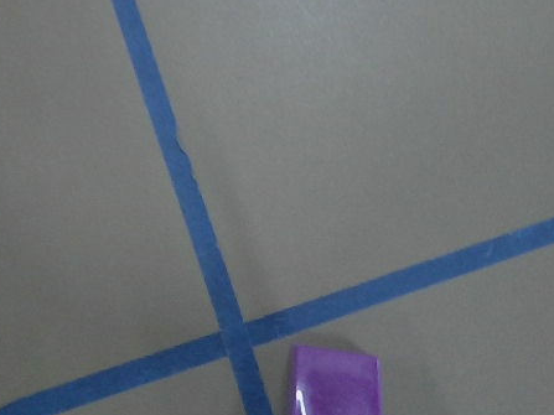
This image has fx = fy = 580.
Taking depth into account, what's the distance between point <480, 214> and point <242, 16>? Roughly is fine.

13 cm.

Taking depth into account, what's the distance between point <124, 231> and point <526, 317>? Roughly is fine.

17 cm.

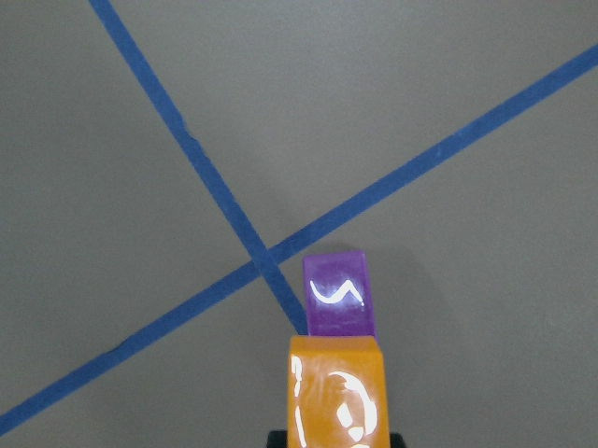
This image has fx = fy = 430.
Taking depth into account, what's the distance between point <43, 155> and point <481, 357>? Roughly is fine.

26 cm.

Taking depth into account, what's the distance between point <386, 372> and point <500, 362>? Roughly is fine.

6 cm.

